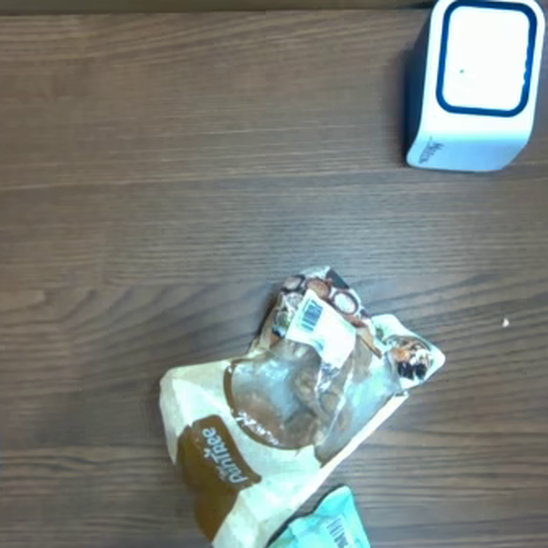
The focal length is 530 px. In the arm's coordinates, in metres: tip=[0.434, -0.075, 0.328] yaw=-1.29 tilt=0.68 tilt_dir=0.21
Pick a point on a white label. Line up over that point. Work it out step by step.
White label: at (318, 328)
Going straight down, the gripper lands at: (240, 395)
Error right in the picture ~ 0.055 m
Error up in the picture ~ 0.048 m
Picture right, in the arm's axes = (cos(yaw), sin(yaw)) = (cos(-1.29), sin(-1.29)) = (0.277, -0.961)
Picture up, in the arm's axes = (-sin(yaw), cos(yaw)) = (0.961, 0.277)
Move = error right * picture right + error up * picture up = 0.055 * (0.277, -0.961) + 0.048 * (0.961, 0.277) = (0.061, -0.040) m
New position = tip + move = (0.434, -0.075) + (0.061, -0.040) = (0.495, -0.115) m
Length of the move = sqrt(0.061**2 + (-0.040)**2) = 0.073 m
Already lined up (within 0.02 m)? 0.073 >= 0.02, so no
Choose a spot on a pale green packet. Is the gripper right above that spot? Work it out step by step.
Pale green packet: at (340, 517)
Going straight down, the gripper lands at: (240, 395)
Error right in the picture ~ 0.076 m
Error up in the picture ~ -0.087 m
Picture right, in the arm's axes = (cos(yaw), sin(yaw)) = (cos(-1.29), sin(-1.29)) = (0.277, -0.961)
Picture up, in the arm's axes = (-sin(yaw), cos(yaw)) = (0.961, 0.277)
Move = error right * picture right + error up * picture up = 0.076 * (0.277, -0.961) + (-0.087) * (0.961, 0.277) = (-0.063, -0.097) m
New position = tip + move = (0.434, -0.075) + (-0.063, -0.097) = (0.371, -0.172) m
Length of the move = sqrt((-0.063)**2 + (-0.097)**2) = 0.116 m
Lined up (within 0.02 m)? 0.116 >= 0.02, so no
